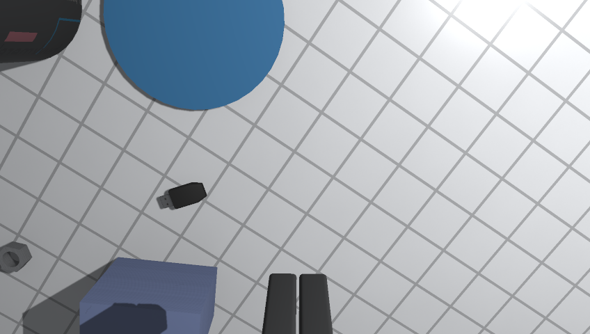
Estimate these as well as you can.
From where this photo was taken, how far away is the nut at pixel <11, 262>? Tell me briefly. About 30.9 cm.
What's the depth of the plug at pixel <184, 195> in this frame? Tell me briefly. It's roughly 29.5 cm from the lens.
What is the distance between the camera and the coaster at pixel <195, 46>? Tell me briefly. The depth is 27.4 cm.
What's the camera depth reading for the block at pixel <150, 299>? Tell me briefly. About 26.7 cm.
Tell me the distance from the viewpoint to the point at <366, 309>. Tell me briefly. Around 32.0 cm.
